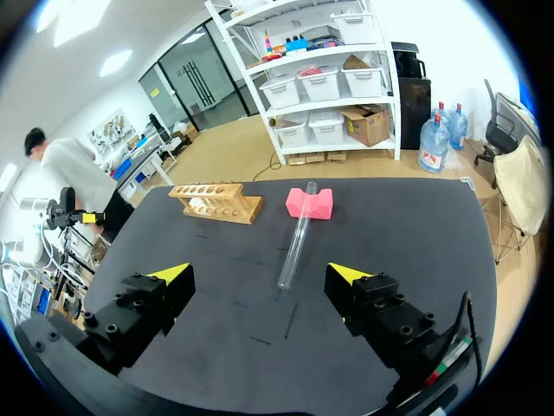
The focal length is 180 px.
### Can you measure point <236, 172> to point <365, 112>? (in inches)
59.7 inches

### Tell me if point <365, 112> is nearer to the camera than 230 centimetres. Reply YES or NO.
YES

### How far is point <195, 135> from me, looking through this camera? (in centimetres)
388.9 centimetres

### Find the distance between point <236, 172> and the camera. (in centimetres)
210.4 centimetres

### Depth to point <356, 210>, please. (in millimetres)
313 millimetres

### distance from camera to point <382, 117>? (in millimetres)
1133 millimetres

